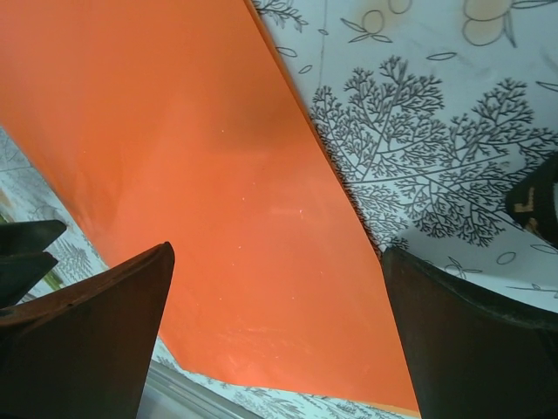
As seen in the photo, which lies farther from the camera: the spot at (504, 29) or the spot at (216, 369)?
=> spot at (216, 369)
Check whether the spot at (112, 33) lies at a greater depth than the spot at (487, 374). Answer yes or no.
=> Yes.
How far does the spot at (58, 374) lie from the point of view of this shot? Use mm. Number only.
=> 74
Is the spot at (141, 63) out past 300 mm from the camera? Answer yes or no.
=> No.
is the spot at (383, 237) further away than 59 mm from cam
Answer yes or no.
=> Yes.
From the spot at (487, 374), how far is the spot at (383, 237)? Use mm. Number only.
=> 76
